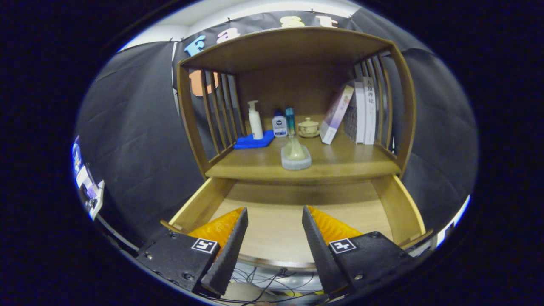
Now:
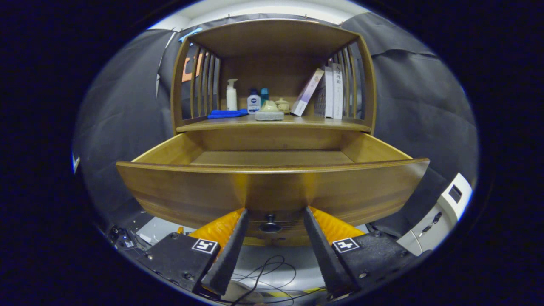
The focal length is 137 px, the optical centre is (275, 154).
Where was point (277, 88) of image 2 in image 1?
[303, 105]
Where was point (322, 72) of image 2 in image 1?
[352, 90]
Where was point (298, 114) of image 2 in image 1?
[327, 143]
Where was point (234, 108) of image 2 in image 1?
[260, 134]
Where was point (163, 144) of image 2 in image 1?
[197, 196]
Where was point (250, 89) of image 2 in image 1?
[273, 110]
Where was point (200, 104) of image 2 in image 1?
[223, 135]
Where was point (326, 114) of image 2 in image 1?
[357, 139]
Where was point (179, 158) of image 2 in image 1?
[213, 201]
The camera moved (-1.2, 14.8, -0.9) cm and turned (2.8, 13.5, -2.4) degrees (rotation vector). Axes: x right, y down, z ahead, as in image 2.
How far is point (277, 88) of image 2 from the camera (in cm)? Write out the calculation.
In image 1: (303, 105)
Lens distortion: too large to triangulate
Depth by eye ≈ 56.8 cm
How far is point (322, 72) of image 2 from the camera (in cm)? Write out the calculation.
In image 1: (352, 90)
Lens distortion: too large to triangulate
Depth by eye ≈ 39.9 cm
